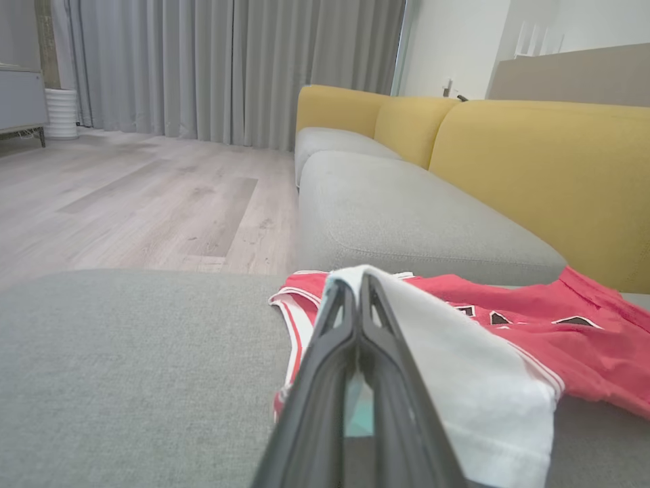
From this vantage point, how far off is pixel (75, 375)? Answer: 23.1 cm
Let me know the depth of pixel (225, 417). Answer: 20.4 cm
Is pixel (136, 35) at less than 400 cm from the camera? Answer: yes
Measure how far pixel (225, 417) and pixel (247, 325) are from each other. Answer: 9.7 cm
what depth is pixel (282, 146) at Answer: 356.7 cm
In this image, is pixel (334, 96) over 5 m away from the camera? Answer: no
